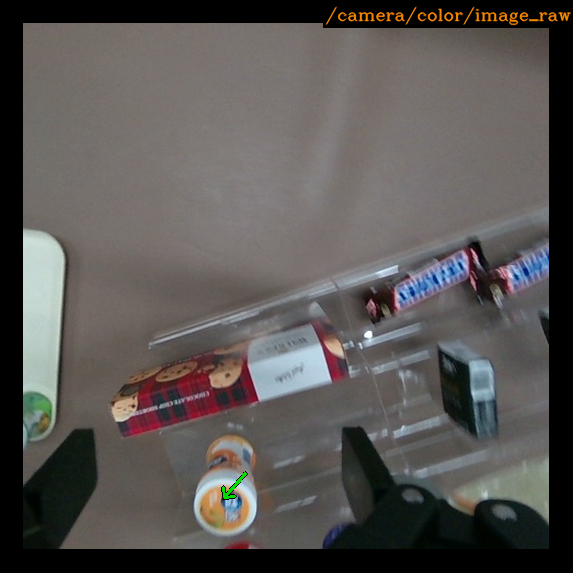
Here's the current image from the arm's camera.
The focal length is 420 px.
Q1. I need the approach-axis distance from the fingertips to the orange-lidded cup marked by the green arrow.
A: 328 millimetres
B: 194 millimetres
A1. B: 194 millimetres

